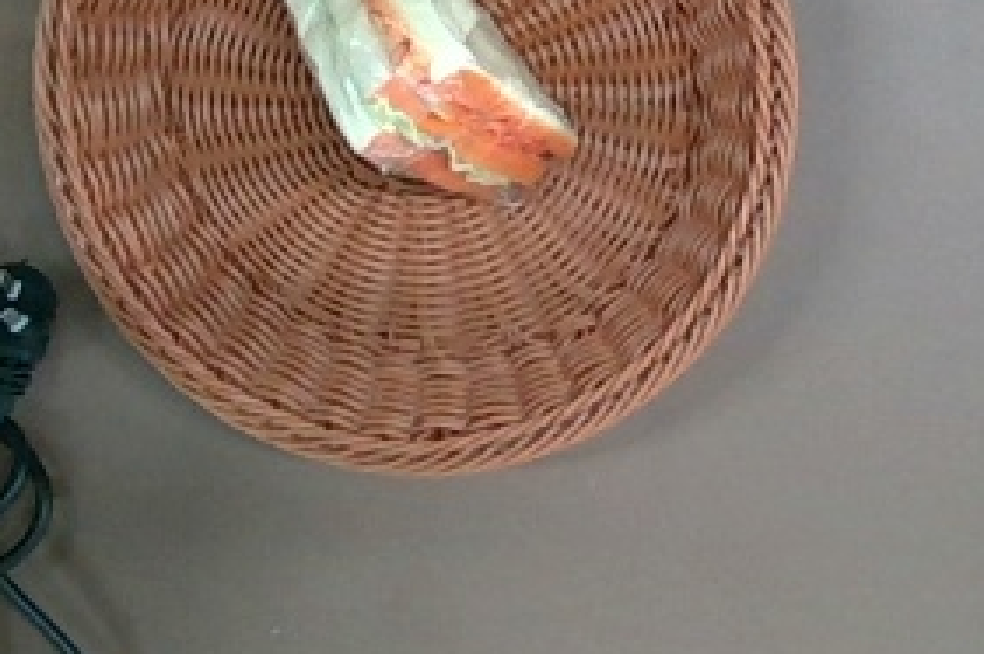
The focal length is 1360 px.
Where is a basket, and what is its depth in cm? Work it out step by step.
Pixel: (670, 285)
Edge pixels: (33, 89), (796, 89)
Apparent span = 796 − 33 = 763 px
Physical span ≈ 29.2 cm
Distance = focal length × physical span / apparent span = 1360 × 29.2 / 763 = 52.0 cm
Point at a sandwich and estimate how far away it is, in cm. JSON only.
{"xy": [411, 68], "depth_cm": 43.9}
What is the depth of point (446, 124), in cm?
44.7
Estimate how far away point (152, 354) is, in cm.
53.2
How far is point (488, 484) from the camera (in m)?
0.594
